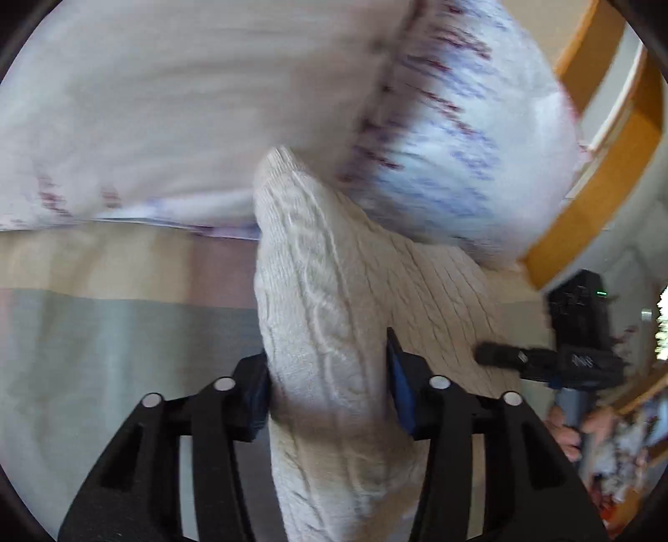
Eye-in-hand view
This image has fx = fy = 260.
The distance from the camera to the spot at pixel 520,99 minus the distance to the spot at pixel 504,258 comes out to -17 cm.
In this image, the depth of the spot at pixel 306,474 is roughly 8 cm.
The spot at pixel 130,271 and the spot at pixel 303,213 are 14 cm apart.
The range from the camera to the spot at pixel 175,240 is 19 cm.
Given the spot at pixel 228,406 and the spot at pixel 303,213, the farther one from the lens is the spot at pixel 303,213.
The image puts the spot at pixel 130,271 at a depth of 15 cm.
